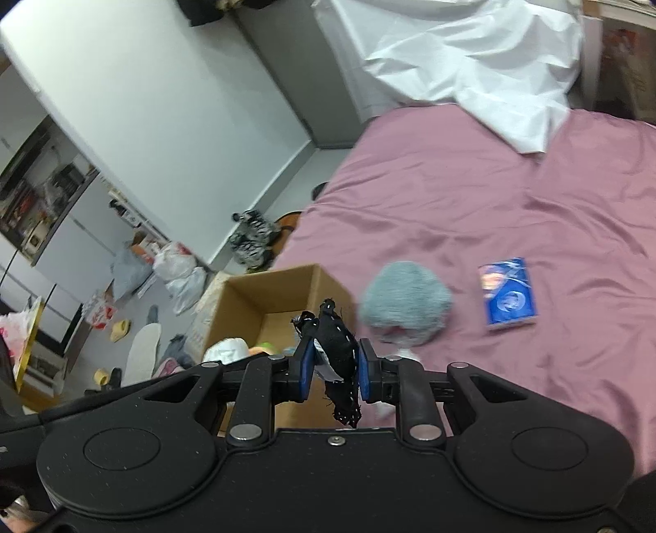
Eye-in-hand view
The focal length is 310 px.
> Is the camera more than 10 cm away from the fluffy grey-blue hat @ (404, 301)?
Yes
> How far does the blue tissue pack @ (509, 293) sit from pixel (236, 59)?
151.4 cm
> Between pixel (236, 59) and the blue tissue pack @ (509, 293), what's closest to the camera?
The blue tissue pack @ (509, 293)
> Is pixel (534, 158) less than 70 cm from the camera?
Yes
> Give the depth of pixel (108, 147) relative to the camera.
87.2 cm
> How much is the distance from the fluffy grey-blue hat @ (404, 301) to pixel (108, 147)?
122.8 cm
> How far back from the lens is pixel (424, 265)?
36.5 cm
